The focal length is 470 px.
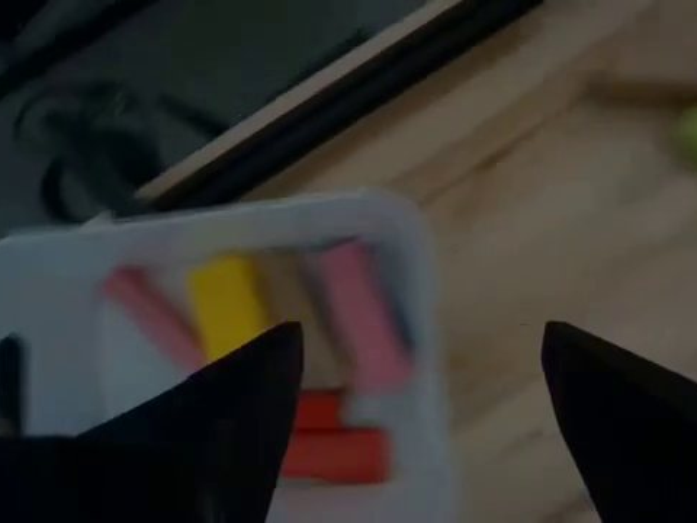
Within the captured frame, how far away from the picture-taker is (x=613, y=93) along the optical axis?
0.868ft

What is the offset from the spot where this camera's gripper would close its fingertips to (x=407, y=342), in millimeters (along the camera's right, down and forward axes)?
(12, 21, 127)

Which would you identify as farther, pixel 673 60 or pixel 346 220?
pixel 673 60

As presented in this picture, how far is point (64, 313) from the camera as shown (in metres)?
0.247

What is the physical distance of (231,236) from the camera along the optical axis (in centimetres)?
22.9

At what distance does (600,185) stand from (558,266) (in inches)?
2.12

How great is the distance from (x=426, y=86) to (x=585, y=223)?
0.125m

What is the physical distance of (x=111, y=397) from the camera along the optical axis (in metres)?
0.265

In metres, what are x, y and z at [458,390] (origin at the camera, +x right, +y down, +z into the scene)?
(0.060, 0.070, 0.253)

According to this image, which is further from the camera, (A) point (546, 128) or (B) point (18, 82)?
(B) point (18, 82)

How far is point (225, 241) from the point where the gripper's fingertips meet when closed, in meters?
0.152

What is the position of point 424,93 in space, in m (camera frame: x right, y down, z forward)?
(0.047, -0.102, 0.284)

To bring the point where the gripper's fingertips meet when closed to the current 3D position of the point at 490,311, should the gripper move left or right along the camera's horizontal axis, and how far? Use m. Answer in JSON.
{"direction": "right", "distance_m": 0.061}

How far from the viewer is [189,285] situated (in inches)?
10.16

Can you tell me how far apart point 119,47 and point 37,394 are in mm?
1381

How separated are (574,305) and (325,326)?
0.137m

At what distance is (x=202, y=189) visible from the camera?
0.280 m

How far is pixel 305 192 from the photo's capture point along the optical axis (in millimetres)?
284

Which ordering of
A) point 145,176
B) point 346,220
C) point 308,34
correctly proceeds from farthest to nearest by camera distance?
point 308,34
point 145,176
point 346,220

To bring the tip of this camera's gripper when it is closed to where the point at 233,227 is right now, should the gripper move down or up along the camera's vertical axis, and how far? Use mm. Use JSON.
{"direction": "up", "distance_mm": 36}

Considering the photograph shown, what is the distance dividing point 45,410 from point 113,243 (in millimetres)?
90

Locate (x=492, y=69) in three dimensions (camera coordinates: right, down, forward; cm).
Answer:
(8.8, -11.7, 28.0)

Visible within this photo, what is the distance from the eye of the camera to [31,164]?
1.353m

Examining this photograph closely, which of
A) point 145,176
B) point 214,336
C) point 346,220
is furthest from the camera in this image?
point 145,176

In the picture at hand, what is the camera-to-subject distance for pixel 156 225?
0.211 meters

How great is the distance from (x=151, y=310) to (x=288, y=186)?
0.103m
